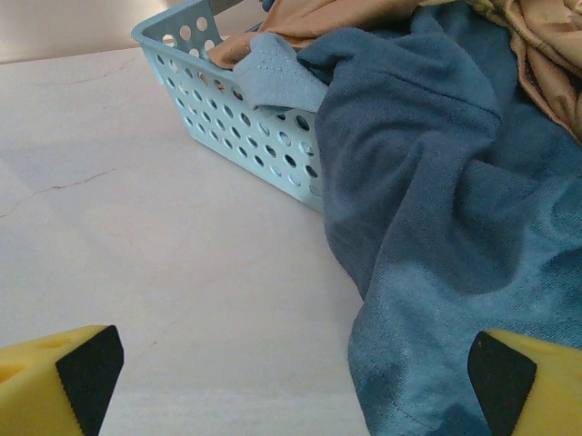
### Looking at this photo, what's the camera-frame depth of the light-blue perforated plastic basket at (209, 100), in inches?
8.2 in

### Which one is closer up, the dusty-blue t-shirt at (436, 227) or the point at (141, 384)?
The dusty-blue t-shirt at (436, 227)

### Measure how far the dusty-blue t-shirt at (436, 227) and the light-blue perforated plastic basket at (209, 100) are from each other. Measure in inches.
6.0 in

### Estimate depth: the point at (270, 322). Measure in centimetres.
17.5 cm

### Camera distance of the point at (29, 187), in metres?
0.271 m

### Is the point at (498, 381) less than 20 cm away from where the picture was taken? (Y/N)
Y

